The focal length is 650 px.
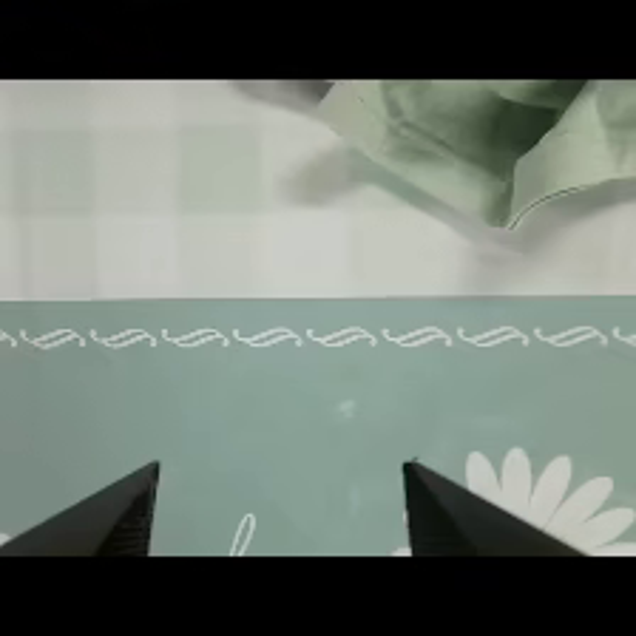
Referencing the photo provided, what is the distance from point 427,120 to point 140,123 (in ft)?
0.434

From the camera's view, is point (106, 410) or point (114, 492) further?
point (106, 410)

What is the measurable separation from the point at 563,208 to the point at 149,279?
19.6 centimetres

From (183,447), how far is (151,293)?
0.254 feet

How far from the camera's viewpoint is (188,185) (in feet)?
1.009

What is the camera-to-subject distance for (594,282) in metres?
0.302

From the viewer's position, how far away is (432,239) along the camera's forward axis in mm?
304

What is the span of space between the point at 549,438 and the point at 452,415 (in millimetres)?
47

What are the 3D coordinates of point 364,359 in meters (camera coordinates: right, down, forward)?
(0.043, 0.002, 0.313)

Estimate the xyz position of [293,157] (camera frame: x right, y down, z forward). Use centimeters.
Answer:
(0.8, -9.2, 30.3)

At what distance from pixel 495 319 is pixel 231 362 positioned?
127 mm

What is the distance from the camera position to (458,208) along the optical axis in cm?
30.1

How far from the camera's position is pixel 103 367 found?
1.056ft

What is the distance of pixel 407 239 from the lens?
0.999ft

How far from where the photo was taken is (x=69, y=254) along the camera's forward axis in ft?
1.035

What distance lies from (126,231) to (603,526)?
269 millimetres

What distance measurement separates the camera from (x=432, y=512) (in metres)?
0.169

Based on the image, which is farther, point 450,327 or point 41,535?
point 450,327

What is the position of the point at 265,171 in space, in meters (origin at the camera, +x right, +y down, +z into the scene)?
(-0.005, -0.086, 0.305)

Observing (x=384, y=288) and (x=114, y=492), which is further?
(x=384, y=288)

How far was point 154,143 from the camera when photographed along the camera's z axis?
0.306m
